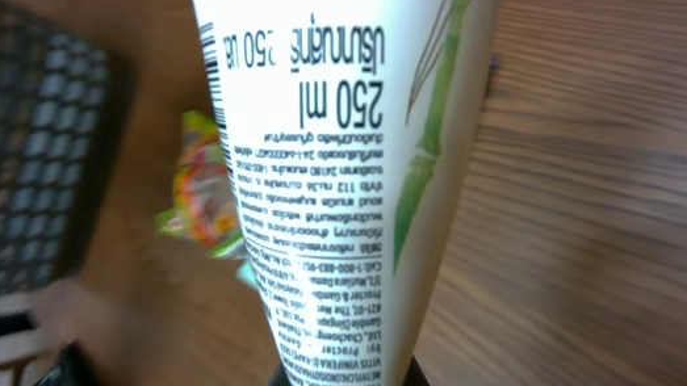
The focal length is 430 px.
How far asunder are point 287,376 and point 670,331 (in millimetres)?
228

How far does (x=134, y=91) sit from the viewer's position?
1.883ft

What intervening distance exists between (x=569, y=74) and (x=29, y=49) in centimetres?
52.2

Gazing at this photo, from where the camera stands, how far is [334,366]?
0.199 feet

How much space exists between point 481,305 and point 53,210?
0.537 m

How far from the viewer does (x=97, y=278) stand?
58.9cm

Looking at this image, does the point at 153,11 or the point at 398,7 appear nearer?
the point at 398,7

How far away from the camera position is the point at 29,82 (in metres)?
0.466

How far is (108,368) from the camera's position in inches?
21.60

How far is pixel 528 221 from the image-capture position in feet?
0.850

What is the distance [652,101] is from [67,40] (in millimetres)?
569

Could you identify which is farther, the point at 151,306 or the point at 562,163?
the point at 151,306

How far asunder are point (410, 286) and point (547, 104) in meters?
0.239

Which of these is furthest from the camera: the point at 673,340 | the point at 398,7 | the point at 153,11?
the point at 153,11

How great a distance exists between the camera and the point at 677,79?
222 millimetres

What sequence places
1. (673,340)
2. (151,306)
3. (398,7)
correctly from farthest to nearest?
(151,306), (673,340), (398,7)

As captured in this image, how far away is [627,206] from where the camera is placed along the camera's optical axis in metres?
0.229

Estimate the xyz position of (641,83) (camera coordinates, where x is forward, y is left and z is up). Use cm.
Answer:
(23.1, -16.4, 6.0)

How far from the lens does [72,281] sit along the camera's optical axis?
0.638 meters

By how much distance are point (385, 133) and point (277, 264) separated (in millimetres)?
24

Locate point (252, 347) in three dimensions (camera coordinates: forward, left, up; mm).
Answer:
(392, 84, -143)

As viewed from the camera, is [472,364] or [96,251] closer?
[472,364]

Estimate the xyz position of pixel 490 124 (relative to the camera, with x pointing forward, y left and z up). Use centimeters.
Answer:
(28.0, -9.7, 4.5)
